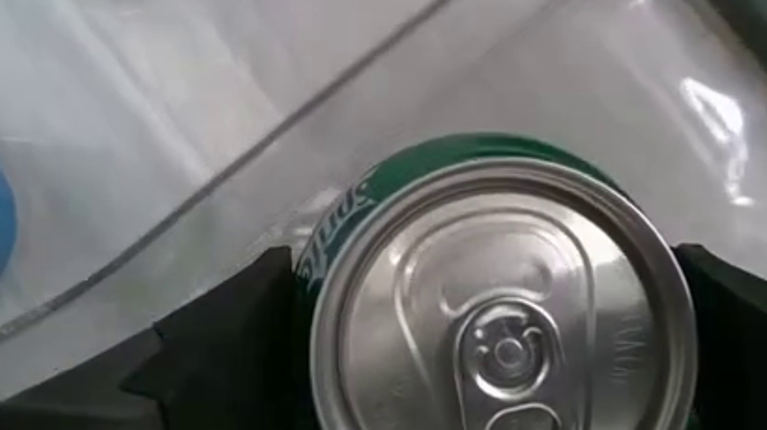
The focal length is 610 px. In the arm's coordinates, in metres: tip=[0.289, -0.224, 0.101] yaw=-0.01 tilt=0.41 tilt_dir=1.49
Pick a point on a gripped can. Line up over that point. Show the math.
Gripped can: pixel (502, 333)
Spot straight below the gripper: (486, 271)
Offset right in the image ≈ -0.001 m
Offset up in the image ≈ -0.005 m
Image right, in the arm's axes = (cos(yaw), sin(yaw)) = (cos(-0.01), sin(-0.01)) = (1.000, -0.010)
Image up, in the arm's axes = (-sin(yaw), cos(yaw)) = (0.010, 1.000)
Move = offset right × image right + offset up × image up = -0.001 × (1.000, -0.010) + (-0.005) × (0.010, 1.000) = (-0.001, -0.005) m
New position = tip + move = (0.289, -0.224) + (-0.001, -0.005) = (0.288, -0.229) m
Distance to move = √((-0.001)² + (-0.005)²) = 0.005 m
Already lined up (within 0.02 m)? 0.005 < 0.02, so yes
